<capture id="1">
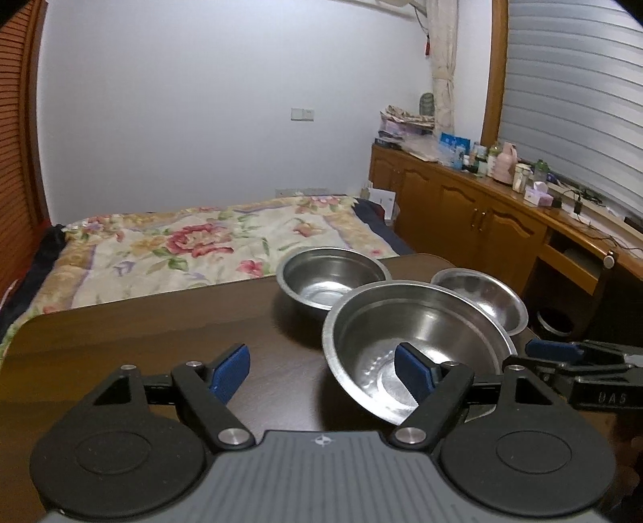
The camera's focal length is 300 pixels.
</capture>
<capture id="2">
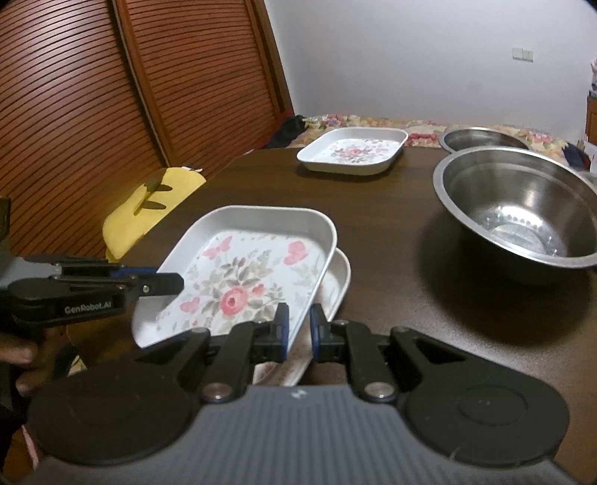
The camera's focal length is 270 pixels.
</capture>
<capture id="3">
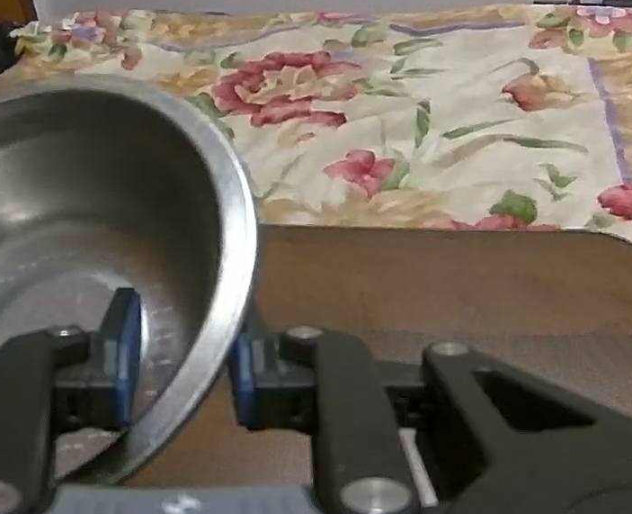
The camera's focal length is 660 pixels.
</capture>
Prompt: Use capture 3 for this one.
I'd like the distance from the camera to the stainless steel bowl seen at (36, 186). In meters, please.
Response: 0.19

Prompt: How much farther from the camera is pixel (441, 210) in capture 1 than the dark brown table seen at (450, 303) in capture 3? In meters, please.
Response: 1.32

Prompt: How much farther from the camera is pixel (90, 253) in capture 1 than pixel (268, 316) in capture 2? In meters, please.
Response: 0.70

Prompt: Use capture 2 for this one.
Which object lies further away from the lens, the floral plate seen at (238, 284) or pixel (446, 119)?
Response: pixel (446, 119)

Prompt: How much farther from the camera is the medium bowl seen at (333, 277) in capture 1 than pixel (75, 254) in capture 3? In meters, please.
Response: 0.21

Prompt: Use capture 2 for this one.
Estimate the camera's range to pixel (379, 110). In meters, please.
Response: 1.97

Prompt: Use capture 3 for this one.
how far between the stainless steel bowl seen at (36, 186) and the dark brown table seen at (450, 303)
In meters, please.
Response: 0.21

